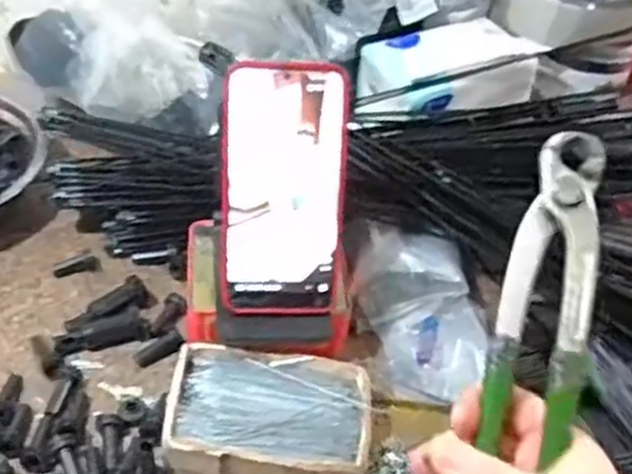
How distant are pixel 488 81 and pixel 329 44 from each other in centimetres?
15.4

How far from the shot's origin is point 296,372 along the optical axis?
52.1 cm

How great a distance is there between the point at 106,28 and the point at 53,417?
0.334 m

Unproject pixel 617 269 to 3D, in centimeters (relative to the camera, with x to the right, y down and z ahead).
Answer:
(24.1, 2.7, 62.9)

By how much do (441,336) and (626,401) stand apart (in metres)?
0.133

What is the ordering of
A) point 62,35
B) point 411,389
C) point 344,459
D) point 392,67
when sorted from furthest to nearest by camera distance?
point 392,67, point 62,35, point 411,389, point 344,459

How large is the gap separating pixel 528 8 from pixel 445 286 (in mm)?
350

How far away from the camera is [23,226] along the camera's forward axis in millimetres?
645

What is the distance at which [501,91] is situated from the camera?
731 mm

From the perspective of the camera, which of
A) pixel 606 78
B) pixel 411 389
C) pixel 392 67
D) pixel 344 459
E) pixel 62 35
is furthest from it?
pixel 606 78

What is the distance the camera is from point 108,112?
2.154 feet

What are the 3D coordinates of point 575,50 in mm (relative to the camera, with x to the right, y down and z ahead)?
(269, -193, 826)

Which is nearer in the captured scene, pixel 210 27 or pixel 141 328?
pixel 141 328

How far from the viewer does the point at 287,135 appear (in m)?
0.496

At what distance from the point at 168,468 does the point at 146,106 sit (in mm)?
330

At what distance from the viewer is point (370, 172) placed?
0.625 meters

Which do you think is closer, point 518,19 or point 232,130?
point 232,130

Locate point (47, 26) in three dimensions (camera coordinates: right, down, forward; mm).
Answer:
(-220, -173, 622)

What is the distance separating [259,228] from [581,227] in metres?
0.226

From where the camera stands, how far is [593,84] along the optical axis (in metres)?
0.827

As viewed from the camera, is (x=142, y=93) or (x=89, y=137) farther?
(x=142, y=93)

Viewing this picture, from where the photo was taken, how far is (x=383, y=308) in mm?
593

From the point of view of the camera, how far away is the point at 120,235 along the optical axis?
0.630 m
